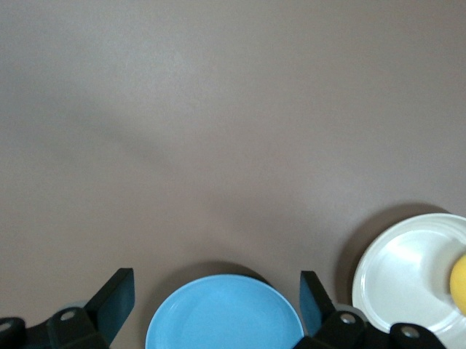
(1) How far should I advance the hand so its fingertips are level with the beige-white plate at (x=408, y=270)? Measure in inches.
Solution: About 8 inches, forward only.
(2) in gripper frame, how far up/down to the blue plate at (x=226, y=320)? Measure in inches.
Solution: The gripper's vertical error to the blue plate at (x=226, y=320), expressed in its own frame, is 5 inches down.
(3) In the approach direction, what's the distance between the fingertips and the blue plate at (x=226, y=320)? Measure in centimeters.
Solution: 18 centimeters ahead.
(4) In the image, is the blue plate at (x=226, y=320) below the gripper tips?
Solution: Yes.
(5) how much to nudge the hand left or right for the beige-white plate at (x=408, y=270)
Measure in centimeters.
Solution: Roughly 23 centimeters right for the beige-white plate at (x=408, y=270).
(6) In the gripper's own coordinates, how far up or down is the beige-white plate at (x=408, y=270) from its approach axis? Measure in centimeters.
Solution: The up/down offset of the beige-white plate at (x=408, y=270) from the tool axis, in the tool frame, is 7 centimeters down.
